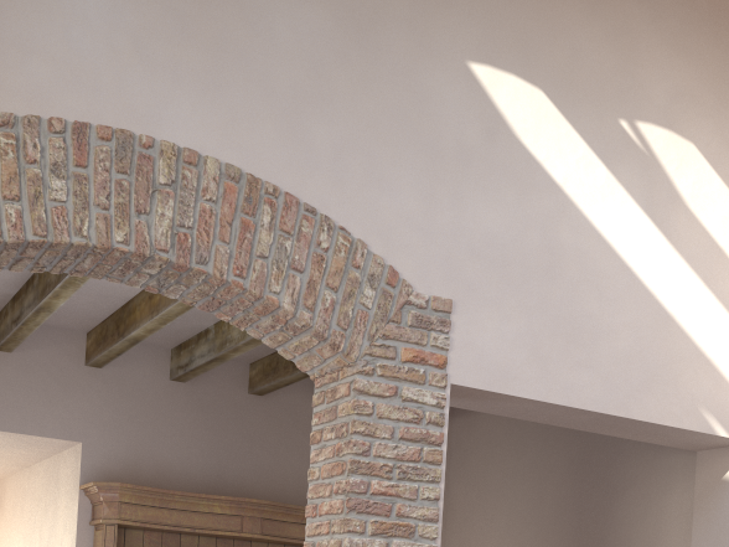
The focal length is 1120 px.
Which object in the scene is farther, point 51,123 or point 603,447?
point 603,447

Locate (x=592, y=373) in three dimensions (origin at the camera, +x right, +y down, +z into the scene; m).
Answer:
(1.02, 0.43, 5.15)

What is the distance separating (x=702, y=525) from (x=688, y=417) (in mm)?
709

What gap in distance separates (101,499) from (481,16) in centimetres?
336

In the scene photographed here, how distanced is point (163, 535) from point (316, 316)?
2969mm

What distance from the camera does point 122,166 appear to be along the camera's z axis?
4.28m

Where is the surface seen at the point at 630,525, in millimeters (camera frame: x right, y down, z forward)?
(1519, 1373, 6301)

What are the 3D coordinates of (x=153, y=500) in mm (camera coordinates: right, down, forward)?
(-1271, 1305, 6686)

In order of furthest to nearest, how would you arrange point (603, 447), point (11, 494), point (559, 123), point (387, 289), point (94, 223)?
1. point (11, 494)
2. point (603, 447)
3. point (559, 123)
4. point (387, 289)
5. point (94, 223)

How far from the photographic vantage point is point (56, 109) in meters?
4.24

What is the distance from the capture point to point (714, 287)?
563cm

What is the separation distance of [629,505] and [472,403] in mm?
1762

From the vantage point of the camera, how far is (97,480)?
686 centimetres

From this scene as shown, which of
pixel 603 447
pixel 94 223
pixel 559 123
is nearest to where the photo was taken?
pixel 94 223

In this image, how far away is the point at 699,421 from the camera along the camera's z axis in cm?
541

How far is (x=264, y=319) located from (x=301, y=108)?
31.3 inches

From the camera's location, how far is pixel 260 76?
467 cm

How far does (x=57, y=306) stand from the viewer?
5.82 meters

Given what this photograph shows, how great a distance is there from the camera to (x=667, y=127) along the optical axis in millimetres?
5674

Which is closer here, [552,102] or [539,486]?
[552,102]

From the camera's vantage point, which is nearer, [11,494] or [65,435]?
[65,435]

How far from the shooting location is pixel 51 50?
14.1 ft

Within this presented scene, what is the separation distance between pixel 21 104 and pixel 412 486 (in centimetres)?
196
